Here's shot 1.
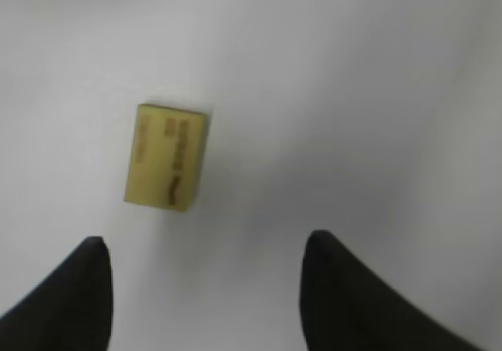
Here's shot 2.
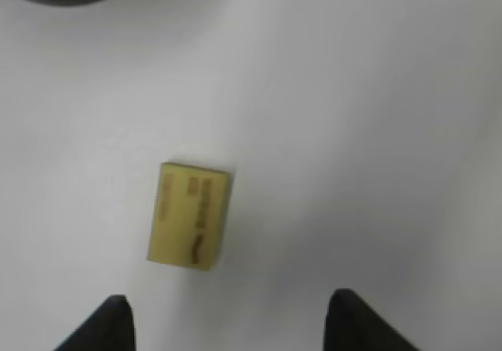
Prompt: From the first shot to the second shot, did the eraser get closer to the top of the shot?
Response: No

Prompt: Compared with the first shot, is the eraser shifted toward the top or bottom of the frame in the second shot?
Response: Bottom

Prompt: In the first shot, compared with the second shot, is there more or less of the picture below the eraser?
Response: More

